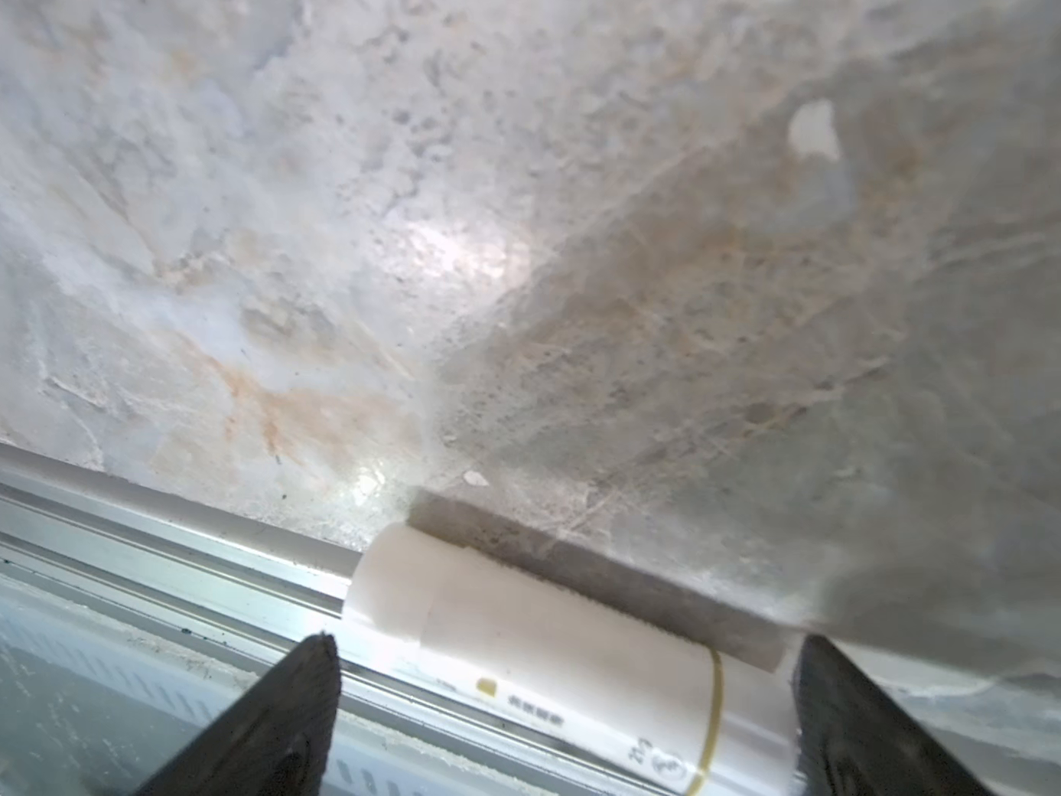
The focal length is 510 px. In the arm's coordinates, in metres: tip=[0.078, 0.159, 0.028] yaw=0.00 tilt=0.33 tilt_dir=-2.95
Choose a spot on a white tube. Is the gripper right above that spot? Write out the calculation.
White tube: at (475, 628)
Where the gripper would land: (560, 629)
Gap right in the picture ≈ -0.017 m
Gap up in the picture ≈ -0.002 m
Picture right, in the arm's axes = (cos(yaw), sin(yaw)) = (cos(0.00), sin(0.00)) = (1.000, 0.000)
Picture up, in the arm's axes = (-sin(yaw), cos(yaw)) = (0.000, 1.000)
Move = gap right × picture right + gap up × picture up = -0.017 × (1.000, 0.000) + (-0.002) × (0.000, 1.000) = (-0.017, -0.002) m
New position = tip + move = (0.078, 0.159) + (-0.017, -0.002) = (0.061, 0.157) m
Distance to move = √((-0.017)² + (-0.002)²) = 0.017 m
Lined up (within 0.02 m)? 0.017 < 0.02, so yes
